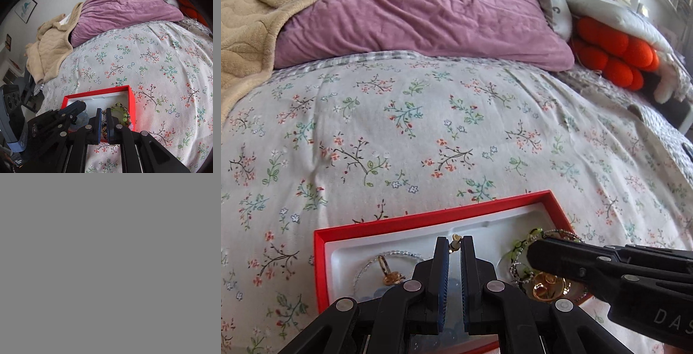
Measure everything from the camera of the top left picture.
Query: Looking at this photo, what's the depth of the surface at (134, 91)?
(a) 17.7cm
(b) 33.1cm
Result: a
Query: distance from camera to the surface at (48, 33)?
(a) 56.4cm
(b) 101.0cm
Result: a
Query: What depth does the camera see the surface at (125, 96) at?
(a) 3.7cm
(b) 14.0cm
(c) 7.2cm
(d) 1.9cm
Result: b
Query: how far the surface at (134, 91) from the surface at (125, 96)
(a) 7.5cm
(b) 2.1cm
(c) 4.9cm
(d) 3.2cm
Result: c
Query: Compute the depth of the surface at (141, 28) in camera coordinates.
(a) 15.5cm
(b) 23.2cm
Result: b
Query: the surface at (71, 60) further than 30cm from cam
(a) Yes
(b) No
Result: a
